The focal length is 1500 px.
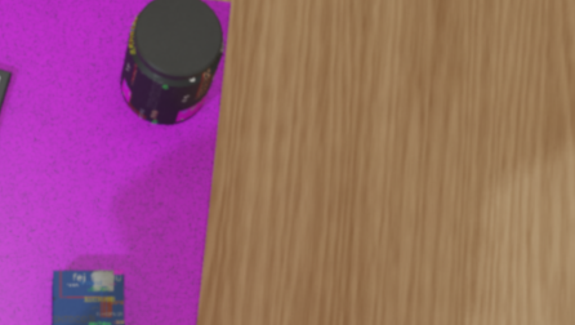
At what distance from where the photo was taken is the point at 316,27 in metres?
2.32

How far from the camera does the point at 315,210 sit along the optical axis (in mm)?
2231

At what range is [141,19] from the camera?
1.34m

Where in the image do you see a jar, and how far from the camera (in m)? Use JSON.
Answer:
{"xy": [172, 58], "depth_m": 1.338}

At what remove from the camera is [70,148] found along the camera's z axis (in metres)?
1.44

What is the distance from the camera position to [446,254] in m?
2.25
